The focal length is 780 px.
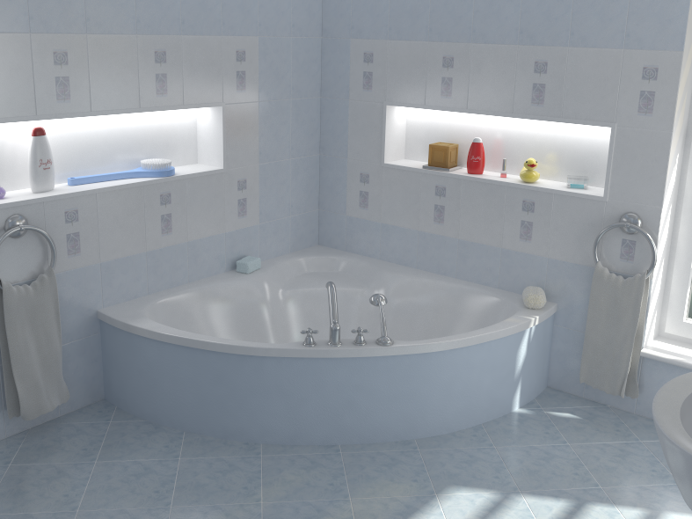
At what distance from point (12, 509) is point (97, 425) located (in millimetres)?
639

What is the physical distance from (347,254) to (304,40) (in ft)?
4.04

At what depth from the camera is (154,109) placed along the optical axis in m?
3.59

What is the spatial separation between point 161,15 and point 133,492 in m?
2.06

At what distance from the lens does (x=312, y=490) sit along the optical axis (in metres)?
3.03

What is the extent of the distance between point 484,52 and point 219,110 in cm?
135

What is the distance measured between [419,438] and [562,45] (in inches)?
74.2

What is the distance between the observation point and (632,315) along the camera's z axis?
3.51 m

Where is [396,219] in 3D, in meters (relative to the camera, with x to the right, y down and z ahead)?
(0.28, -0.22, 4.33)

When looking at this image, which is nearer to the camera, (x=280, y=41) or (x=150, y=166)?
(x=150, y=166)

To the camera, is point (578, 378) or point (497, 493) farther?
point (578, 378)

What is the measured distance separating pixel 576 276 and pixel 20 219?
2.50m

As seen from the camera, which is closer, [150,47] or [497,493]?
[497,493]

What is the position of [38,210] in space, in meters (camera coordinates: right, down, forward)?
(-1.28, -0.20, 3.25)

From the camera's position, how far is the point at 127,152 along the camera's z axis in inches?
148

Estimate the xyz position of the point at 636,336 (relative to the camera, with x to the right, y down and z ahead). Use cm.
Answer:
(133, 35, 358)

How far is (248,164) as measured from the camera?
4.14 metres

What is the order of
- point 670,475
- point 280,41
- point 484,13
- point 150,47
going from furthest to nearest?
point 280,41 → point 484,13 → point 150,47 → point 670,475

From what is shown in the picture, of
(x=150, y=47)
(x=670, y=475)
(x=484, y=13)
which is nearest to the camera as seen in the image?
(x=670, y=475)

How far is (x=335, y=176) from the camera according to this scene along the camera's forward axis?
4544 mm

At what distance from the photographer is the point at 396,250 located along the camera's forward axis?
4.37 meters

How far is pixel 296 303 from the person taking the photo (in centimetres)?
419

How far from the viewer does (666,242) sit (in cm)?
357
